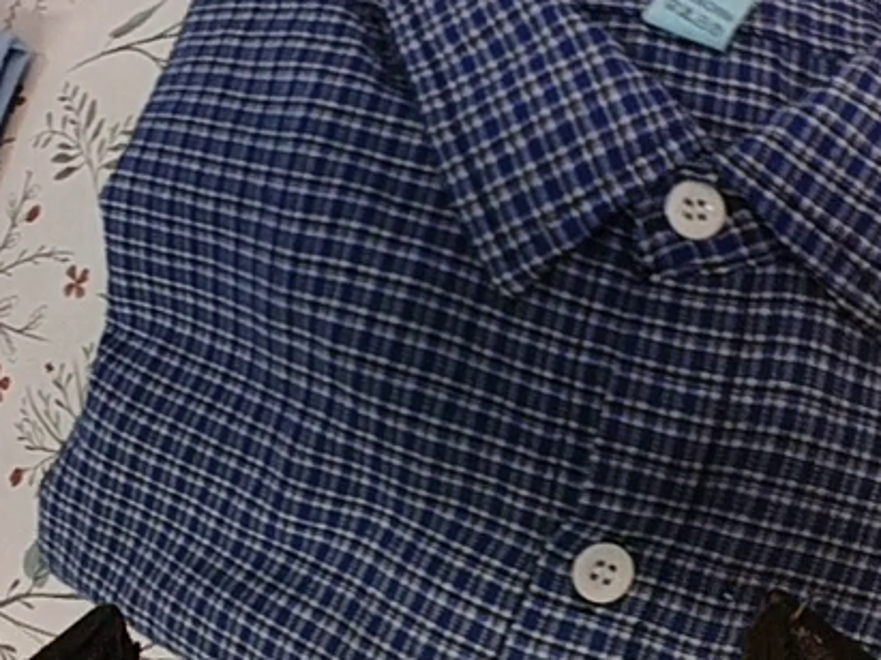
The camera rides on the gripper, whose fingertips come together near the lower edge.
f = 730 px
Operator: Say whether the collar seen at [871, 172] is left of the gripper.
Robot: no
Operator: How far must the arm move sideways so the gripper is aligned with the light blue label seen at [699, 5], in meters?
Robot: 0.058 meters right
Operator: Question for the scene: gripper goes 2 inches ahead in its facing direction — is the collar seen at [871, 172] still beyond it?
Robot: yes
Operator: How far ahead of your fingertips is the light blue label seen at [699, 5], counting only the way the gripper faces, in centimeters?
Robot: 9.5 centimeters
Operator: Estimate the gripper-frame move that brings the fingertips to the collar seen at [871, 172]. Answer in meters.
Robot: 0.088 meters right, 0.051 meters up, 0.062 meters forward
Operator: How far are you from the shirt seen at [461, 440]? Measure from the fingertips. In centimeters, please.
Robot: 6.2 centimeters
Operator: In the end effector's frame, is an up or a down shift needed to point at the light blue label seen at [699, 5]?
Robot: up
